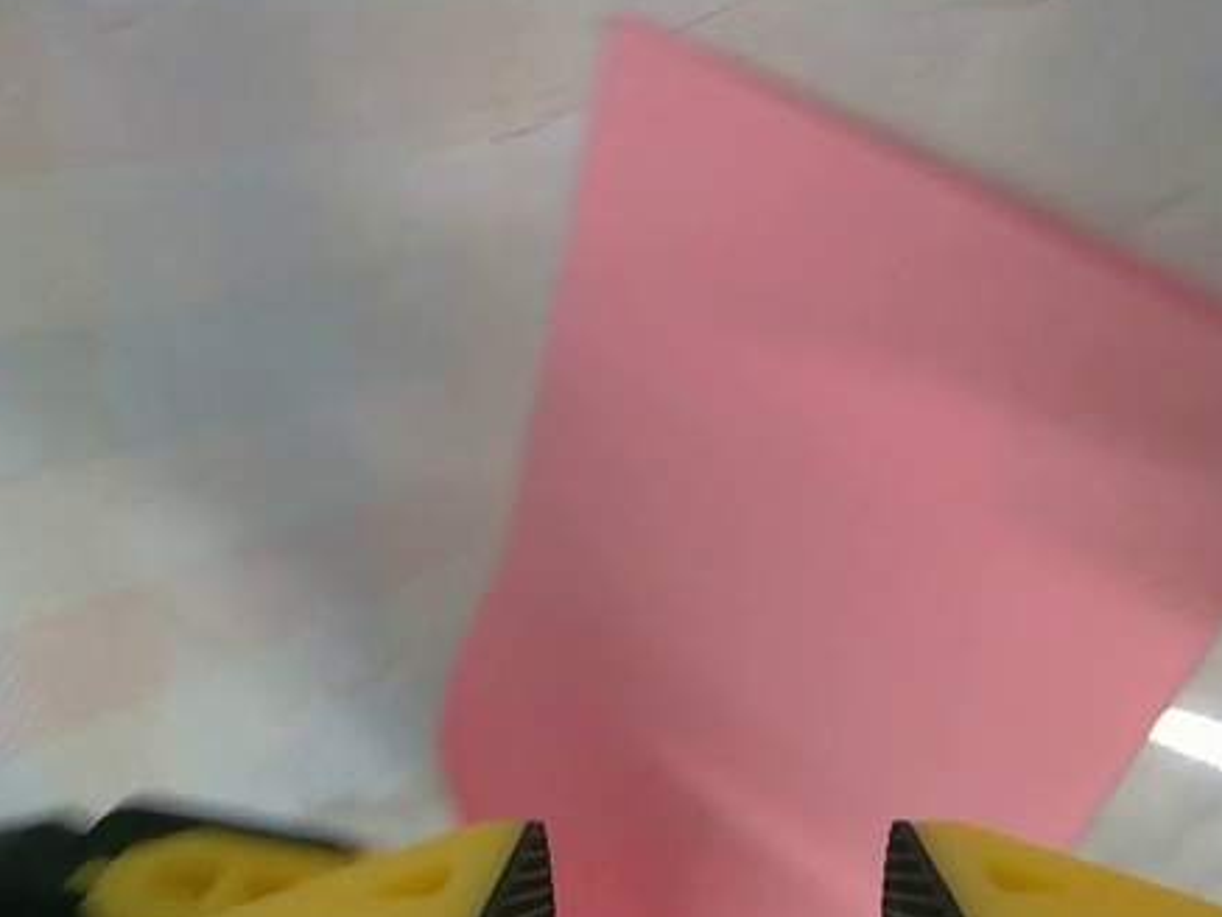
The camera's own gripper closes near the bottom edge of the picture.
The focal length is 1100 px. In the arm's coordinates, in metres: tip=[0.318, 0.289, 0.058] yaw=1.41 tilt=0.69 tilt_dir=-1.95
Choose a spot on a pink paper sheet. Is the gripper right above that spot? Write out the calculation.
Pink paper sheet: pixel (910, 485)
Where the gripper would land: (979, 654)
Offset right in the image: about -0.009 m
Offset up in the image: about 0.019 m
Image right, in the arm's axes = (cos(yaw), sin(yaw)) = (cos(1.41), sin(1.41)) = (0.160, 0.987)
Image up, in the arm's axes = (-sin(yaw), cos(yaw)) = (-0.987, 0.160)
Move = offset right * image right + offset up * image up = -0.009 * (0.160, 0.987) + 0.019 * (-0.987, 0.160) = (-0.020, -0.006) m
Goal = tip + move = (0.318, 0.289) + (-0.020, -0.006) = (0.298, 0.283) m
Length of the move = sqrt((-0.020)^2 + (-0.006)^2) = 0.021 m
Lined up (within 0.02 m)? 0.021 >= 0.02, so no
